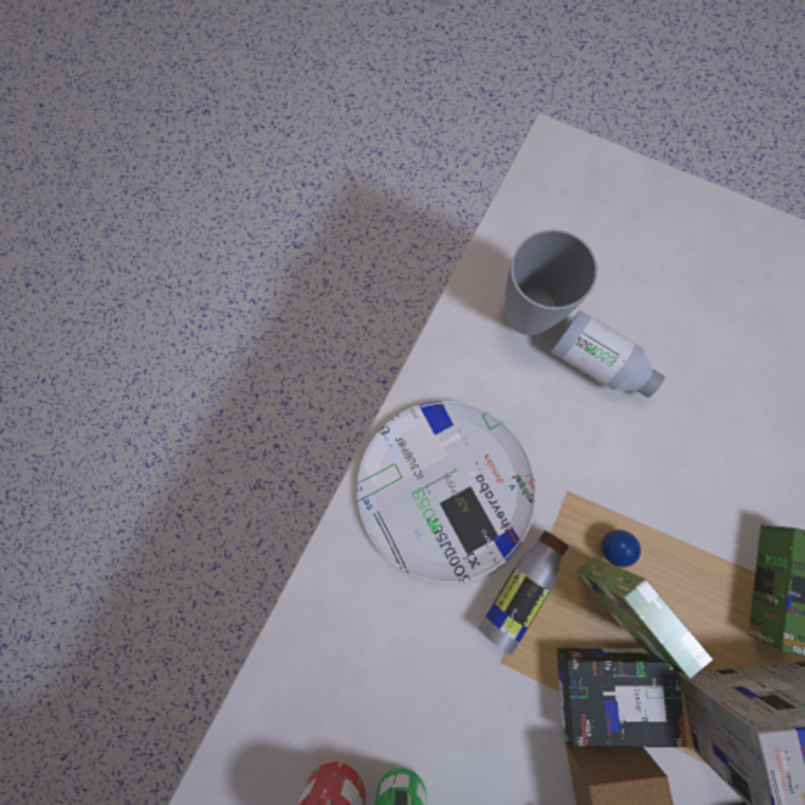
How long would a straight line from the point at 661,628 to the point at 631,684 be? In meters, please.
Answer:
0.12
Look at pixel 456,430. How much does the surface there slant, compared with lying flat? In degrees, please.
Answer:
0
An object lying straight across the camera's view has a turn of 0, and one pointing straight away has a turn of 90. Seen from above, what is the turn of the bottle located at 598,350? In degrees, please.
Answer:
35
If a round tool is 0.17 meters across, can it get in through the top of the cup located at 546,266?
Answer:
nope
